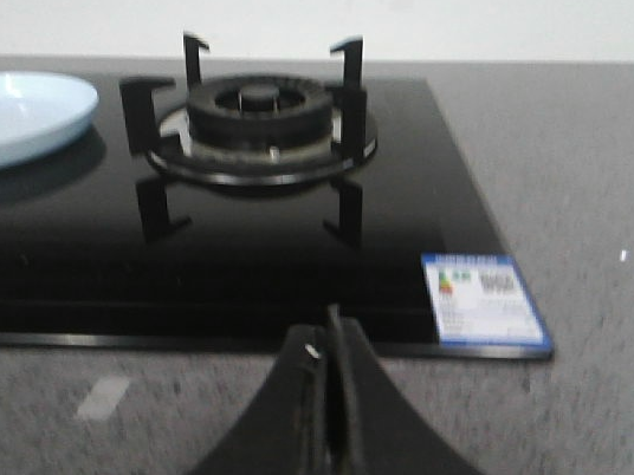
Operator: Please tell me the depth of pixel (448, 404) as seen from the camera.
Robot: 22.5 centimeters.
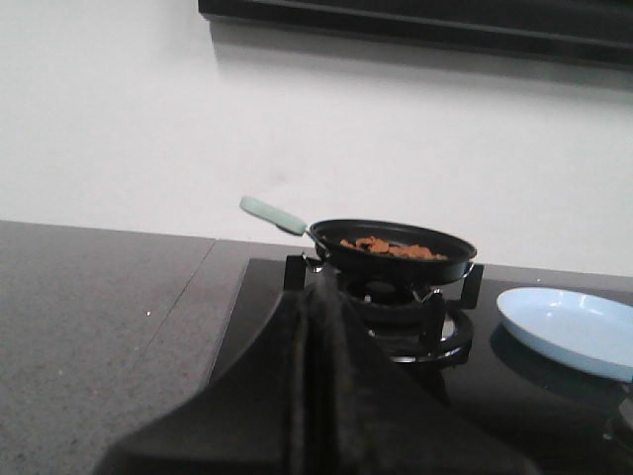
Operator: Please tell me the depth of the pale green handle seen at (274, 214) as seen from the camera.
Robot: 41.3 centimeters.
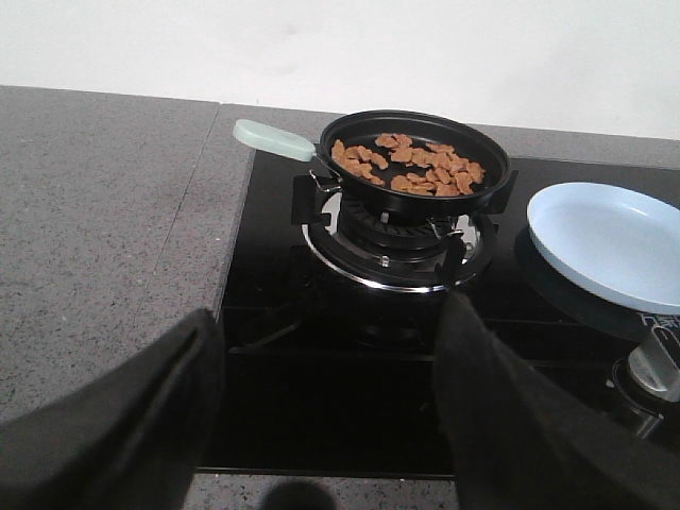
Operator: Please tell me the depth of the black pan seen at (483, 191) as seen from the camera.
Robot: 40.1 centimeters.
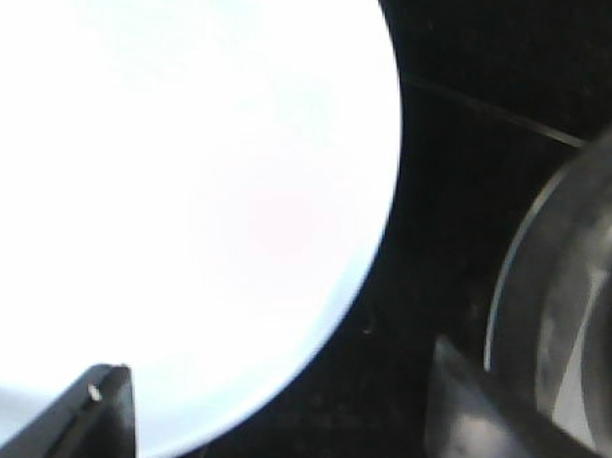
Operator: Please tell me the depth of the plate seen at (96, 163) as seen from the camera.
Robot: 20.0 centimeters.
